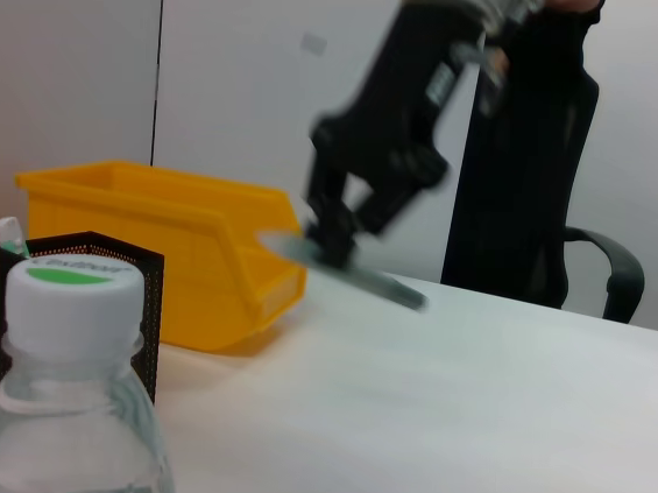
Where in the image do you see the dark chair, and how far from the camera (in cm)?
549,168, 169.9 centimetres
